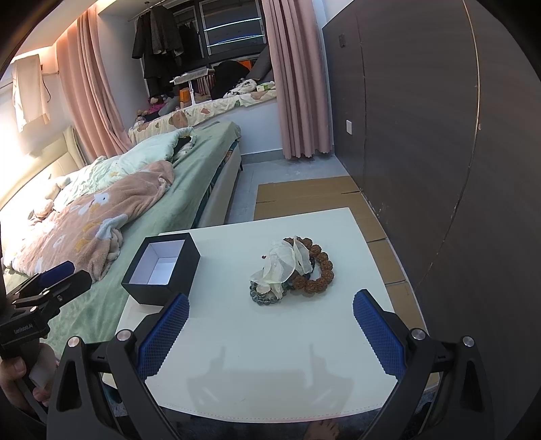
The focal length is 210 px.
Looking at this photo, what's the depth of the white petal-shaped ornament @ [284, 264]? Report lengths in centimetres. 27.6 centimetres
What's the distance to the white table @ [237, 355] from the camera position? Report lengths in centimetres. 23.1 centimetres
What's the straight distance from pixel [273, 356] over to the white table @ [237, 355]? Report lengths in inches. 1.9 inches
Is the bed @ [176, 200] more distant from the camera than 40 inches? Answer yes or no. No
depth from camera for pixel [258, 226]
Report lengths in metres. 0.423 metres
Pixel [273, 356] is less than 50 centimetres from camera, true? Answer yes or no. Yes
